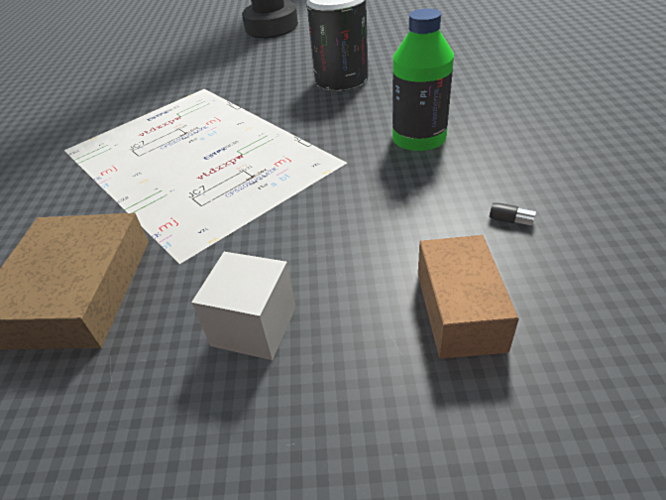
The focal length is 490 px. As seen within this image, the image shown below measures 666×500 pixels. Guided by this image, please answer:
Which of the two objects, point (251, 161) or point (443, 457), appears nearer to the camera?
point (443, 457)

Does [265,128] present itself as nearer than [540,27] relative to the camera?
Yes

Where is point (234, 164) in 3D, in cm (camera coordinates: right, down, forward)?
(-11.2, -9.7, 54.8)

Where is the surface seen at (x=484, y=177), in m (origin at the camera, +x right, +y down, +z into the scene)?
(0.150, -0.073, 0.493)

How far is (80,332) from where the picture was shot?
359 mm

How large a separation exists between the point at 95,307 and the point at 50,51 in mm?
738

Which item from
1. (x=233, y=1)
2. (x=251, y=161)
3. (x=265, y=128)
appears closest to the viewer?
(x=251, y=161)

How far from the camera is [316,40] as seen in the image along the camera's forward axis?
24.26 inches

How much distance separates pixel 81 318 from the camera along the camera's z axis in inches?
13.69

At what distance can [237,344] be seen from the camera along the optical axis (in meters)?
0.35

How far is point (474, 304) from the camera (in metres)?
0.33

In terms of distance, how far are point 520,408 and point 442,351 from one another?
5.9 centimetres

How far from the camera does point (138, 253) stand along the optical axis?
438 mm

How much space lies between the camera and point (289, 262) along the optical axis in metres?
0.43

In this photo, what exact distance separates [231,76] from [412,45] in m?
0.34

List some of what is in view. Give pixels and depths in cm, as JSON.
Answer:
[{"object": "can", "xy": [338, 44], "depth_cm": 60.8}, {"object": "box", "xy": [60, 284], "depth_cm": 37.5}]

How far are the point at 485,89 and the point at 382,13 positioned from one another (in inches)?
13.24

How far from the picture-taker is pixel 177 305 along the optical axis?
40.0 cm
